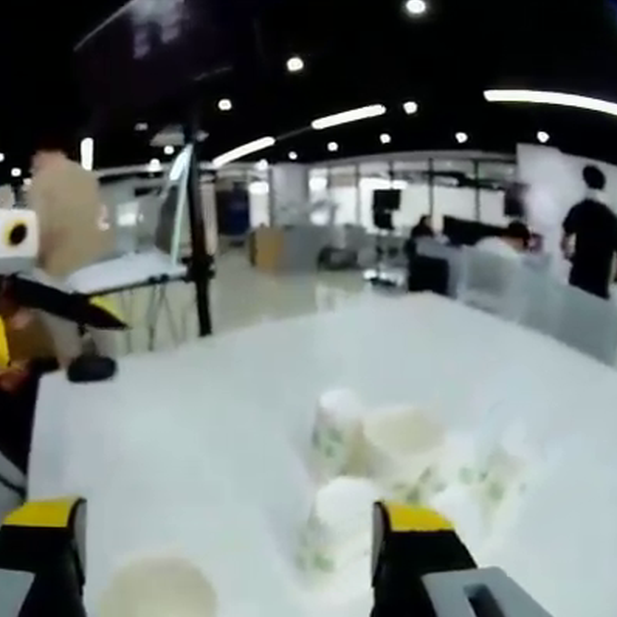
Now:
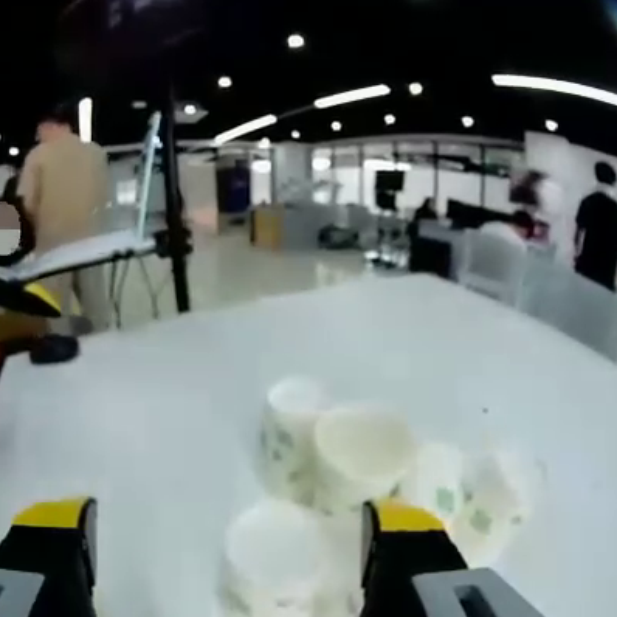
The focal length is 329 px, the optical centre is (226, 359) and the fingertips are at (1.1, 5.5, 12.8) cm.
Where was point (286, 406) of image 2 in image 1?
[340, 408]
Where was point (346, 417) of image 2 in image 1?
[389, 415]
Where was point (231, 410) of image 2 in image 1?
[277, 417]
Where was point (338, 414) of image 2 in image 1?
[382, 413]
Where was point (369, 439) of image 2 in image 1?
[412, 431]
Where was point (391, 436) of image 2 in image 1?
[428, 428]
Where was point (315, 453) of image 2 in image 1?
[365, 444]
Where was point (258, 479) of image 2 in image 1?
[309, 474]
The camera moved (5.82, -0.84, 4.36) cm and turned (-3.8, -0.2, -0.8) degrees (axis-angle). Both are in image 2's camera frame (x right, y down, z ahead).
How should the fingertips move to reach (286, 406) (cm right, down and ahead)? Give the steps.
Match in image 1: (340, 408)
Lens distortion: too large to triangulate
Estimated depth ≈ 24.0 cm
Right of the camera = (x - centre x) × depth / focal length = (286 - 226) × 24.0 / 329 = 4.4 cm
Down from the camera = (y - centre y) × depth / focal length = (406 - 359) × 24.0 / 329 = 3.4 cm
Offset = (right, down, depth) - fingertips = (4.4, 3.4, 24.0) - (1.1, 5.5, 12.8) = (3.3, -2.1, 11.2) cm
Would the fingertips close on that exact spot? no
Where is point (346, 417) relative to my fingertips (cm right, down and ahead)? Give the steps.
Match in image 1: (389, 415)
Lens distortion: too large to triangulate
Estimated depth ≈ 22.4 cm
Right of the camera ≈ 8.7 cm
Down from the camera ≈ 4.2 cm
Offset = (right, down, depth) - fingertips = (8.7, 4.2, 22.4) - (1.1, 5.5, 12.8) = (7.6, -1.3, 9.6) cm
Would the fingertips close on that exact spot? no
